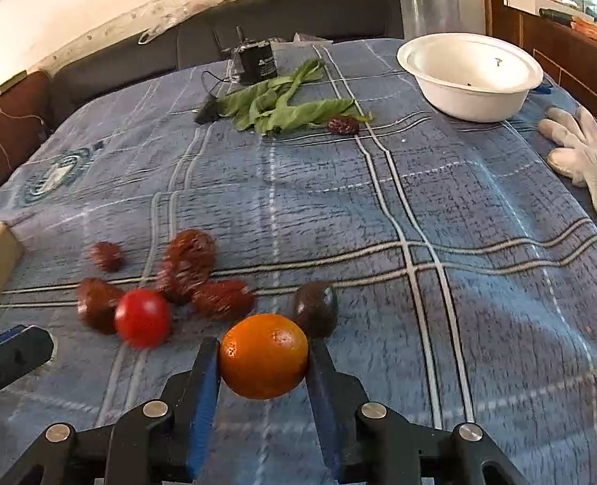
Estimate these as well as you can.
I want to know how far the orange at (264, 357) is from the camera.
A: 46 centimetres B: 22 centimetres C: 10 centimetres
C
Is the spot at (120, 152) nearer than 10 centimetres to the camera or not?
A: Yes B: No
B
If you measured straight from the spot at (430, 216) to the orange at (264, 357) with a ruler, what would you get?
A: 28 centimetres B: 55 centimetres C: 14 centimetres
C
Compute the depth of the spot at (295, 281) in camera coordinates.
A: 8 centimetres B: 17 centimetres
B
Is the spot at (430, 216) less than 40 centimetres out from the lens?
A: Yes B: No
A
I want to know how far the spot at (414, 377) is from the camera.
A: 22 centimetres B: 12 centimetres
B
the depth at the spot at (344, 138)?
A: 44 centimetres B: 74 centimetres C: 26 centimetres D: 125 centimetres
C
